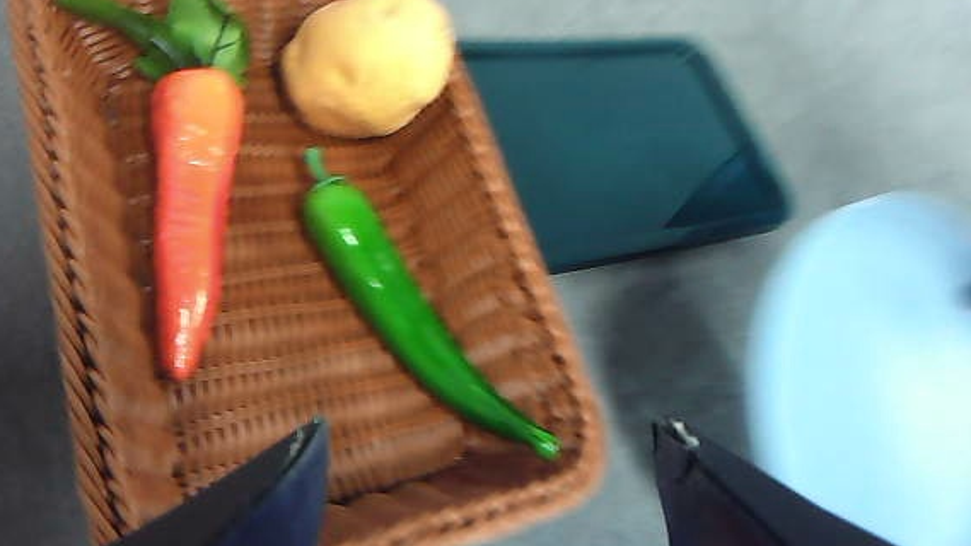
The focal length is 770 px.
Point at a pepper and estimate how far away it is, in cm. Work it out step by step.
Location: (342, 222)
Edges: (311, 189), (508, 438)
Size in the image = √((508 − 311)² + (438 − 189)²) = 318 px
Real size ≈ 14.1 cm
Depth = focal length × real size / size in the image = 770 × 14.1 / 318 = 34.1 cm
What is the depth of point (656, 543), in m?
0.387
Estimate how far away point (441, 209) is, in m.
0.387
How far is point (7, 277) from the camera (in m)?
0.329
